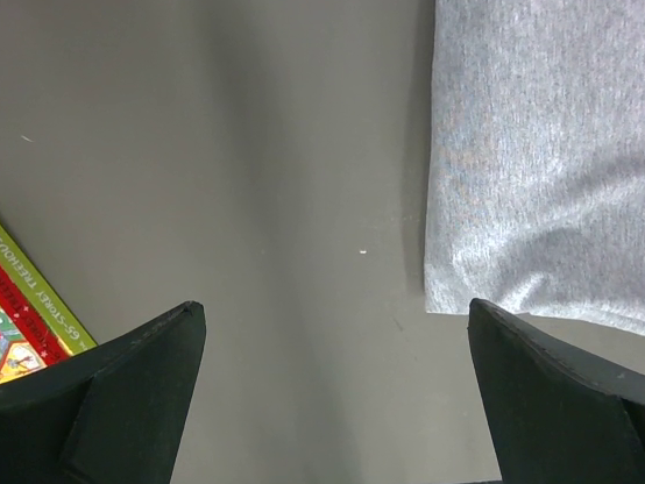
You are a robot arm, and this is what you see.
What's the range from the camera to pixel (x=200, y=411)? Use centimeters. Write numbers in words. thirty-seven centimetres
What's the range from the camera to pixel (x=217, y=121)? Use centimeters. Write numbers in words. twenty-eight centimetres
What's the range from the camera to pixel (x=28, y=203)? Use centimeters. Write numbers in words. thirty-two centimetres
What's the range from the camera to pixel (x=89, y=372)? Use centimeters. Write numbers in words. nine centimetres
